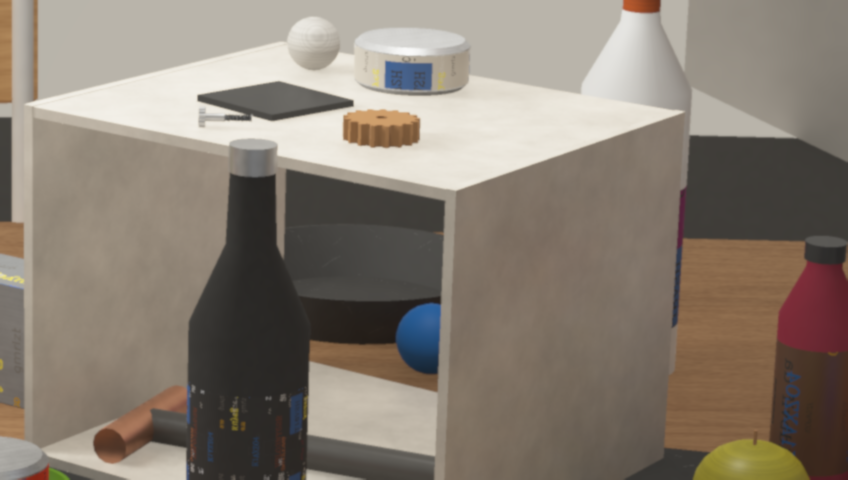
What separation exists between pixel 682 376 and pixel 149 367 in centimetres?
44.5

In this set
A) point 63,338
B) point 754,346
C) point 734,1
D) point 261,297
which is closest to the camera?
point 261,297

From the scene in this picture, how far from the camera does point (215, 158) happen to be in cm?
217.6

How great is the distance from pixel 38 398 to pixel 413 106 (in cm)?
34.2

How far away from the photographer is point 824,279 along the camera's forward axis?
2019 mm

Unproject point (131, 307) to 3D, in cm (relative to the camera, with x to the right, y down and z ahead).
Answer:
(-21.8, 5.0, 212.1)

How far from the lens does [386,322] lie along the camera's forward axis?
92.17 inches

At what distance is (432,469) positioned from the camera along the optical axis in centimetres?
199.0

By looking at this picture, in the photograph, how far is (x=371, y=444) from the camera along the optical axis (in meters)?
2.10

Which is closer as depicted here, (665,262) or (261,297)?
(261,297)

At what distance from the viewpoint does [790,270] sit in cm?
262.3

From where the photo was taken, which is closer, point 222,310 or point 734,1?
point 222,310

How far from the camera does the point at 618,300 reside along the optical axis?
6.594 feet

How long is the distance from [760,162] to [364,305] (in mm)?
4165

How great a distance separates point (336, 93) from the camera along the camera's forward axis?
6.766ft

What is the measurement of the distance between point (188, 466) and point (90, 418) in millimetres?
334

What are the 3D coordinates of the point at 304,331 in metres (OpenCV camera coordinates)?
(-0.074, 0.057, 1.759)
